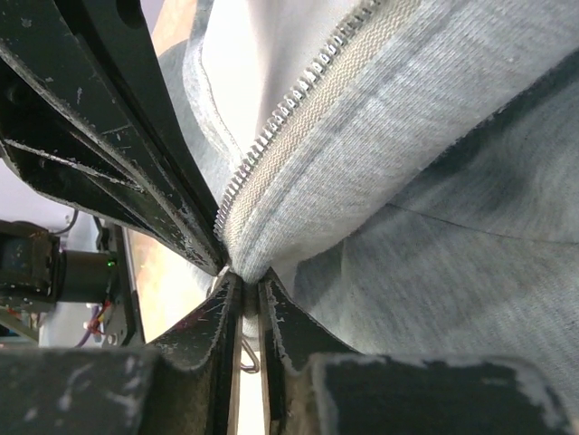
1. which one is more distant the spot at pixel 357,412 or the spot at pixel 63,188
I'd go with the spot at pixel 63,188.
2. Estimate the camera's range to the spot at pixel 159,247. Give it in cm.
The spot at pixel 159,247 sits about 39.5 centimetres away.
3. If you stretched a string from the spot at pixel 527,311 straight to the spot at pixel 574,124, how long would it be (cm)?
I'd say 5.1 centimetres.
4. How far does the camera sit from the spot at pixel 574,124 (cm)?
9.8 centimetres from the camera.
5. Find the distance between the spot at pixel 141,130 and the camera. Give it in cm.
Close to 11.0 centimetres.
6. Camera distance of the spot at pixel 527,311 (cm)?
It's roughly 11.3 centimetres from the lens.
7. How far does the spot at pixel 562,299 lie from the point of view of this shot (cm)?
Roughly 10.7 centimetres.
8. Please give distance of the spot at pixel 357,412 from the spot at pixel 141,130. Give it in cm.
My estimate is 10.1 centimetres.
